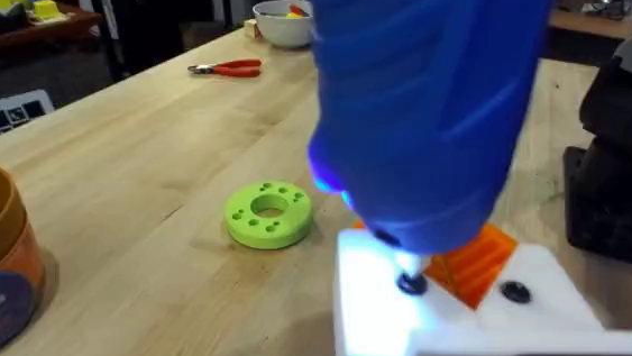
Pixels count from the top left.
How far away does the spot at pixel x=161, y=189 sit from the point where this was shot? 46.7 cm
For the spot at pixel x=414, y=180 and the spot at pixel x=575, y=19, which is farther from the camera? The spot at pixel x=575, y=19
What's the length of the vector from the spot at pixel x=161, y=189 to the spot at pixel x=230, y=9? 257.1 cm
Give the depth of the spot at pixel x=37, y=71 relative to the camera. 314.5 cm
